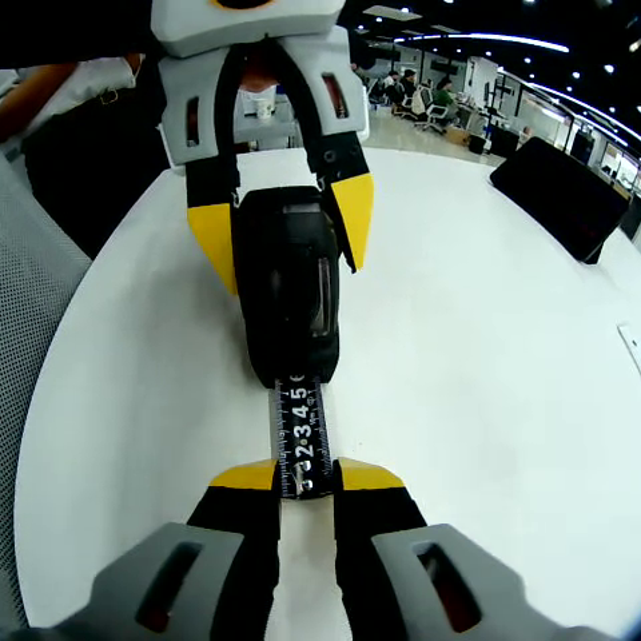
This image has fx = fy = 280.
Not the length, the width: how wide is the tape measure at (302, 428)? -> 2.2 cm
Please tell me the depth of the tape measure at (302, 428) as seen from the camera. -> 12.3 cm
